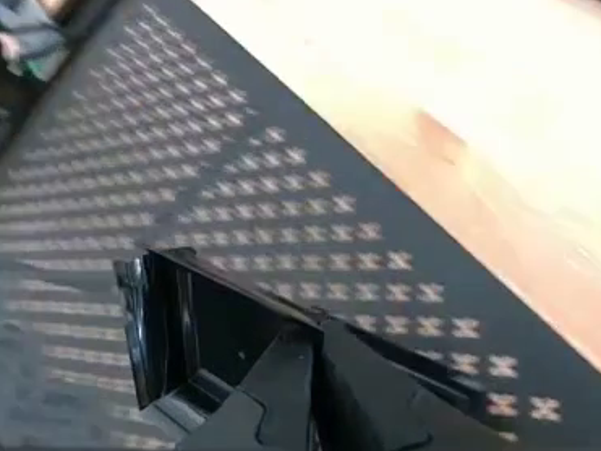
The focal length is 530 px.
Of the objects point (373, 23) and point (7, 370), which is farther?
point (373, 23)

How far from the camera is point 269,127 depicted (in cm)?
23.1

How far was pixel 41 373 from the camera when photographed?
25.0 centimetres

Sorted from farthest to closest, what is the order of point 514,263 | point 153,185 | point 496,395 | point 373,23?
point 373,23 > point 514,263 > point 153,185 > point 496,395

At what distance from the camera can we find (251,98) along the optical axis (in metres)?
0.239

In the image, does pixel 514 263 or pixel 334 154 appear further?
pixel 514 263

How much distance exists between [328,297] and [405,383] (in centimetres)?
12.2

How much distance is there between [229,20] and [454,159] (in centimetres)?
24.6

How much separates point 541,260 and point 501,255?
21 mm

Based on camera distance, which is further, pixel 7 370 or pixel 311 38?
pixel 311 38

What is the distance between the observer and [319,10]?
42.9 cm

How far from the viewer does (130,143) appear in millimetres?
267

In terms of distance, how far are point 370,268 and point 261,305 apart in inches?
2.93

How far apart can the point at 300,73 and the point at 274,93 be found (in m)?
0.196

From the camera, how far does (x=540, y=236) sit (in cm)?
31.3

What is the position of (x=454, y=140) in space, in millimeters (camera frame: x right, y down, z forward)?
(98, -54, 352)

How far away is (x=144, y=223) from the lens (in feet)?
0.816

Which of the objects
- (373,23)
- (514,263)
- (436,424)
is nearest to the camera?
(436,424)

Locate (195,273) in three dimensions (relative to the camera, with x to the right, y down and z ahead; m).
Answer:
(-0.028, 0.013, 0.137)

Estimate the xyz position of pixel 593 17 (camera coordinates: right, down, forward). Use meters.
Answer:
(0.174, -0.124, 0.336)

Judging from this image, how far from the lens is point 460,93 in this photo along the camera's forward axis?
1.178 feet

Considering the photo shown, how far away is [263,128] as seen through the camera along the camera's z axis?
23.2 centimetres

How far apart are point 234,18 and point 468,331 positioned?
38.4cm
